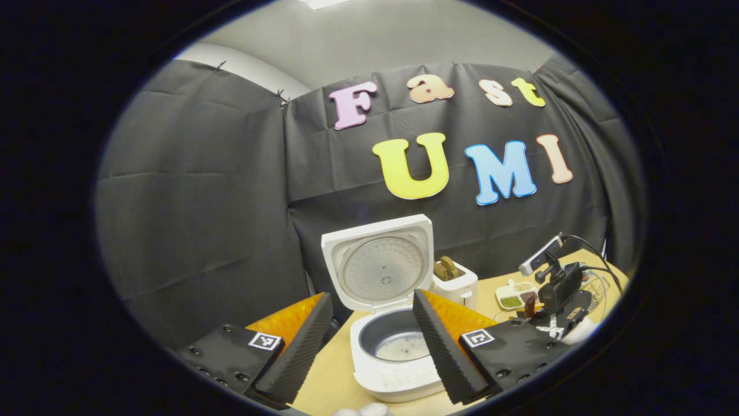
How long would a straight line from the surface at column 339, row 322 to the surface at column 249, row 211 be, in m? 0.942 meters
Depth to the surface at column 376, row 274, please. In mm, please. 416 millimeters
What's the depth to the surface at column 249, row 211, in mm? 693 millimeters
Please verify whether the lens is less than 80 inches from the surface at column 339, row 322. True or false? true
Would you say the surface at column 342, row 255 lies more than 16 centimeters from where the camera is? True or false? true
